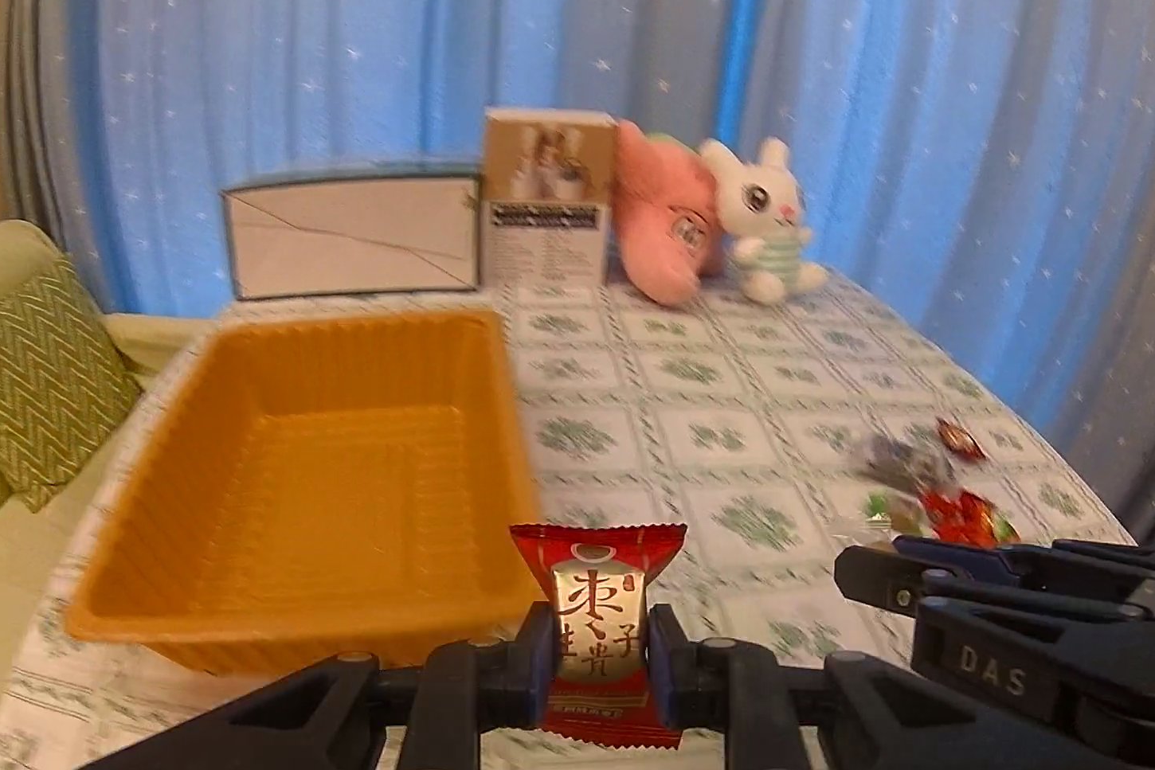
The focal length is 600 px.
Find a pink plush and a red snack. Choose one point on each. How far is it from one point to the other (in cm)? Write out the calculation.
Pink plush: at (666, 189), depth ≈ 59.1 cm
Red snack: at (595, 573), depth ≈ 15.1 cm
Difference in the image plane ≈ 33.9 cm
Depth difference = 59.1 - 15.1 = 44.0 cm
Straight-line distance = √(difference in the image plane² + depth difference²) = √(33.9² + 44.0²) = 55.5 cm
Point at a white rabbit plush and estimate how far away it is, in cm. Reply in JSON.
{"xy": [759, 196], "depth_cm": 56.9}
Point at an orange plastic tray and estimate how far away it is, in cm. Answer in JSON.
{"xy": [330, 490], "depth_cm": 33.9}
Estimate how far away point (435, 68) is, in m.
0.750
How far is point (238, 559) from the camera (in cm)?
28.6
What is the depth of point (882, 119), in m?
0.723
